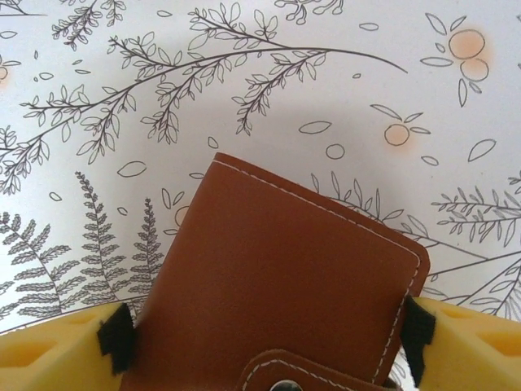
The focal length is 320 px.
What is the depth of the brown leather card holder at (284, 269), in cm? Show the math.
Actual span ~ 7.1 cm
Edge pixels: (162, 266), (390, 369)
Span in the image = sqrt((390 - 162)**2 + (369 - 266)**2) = 250 px
Distance = focal length * actual span / span in the image = 320 * 7.1 / 250 = 9.1 cm
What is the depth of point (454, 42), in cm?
11.3
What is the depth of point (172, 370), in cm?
8.7
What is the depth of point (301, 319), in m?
0.09
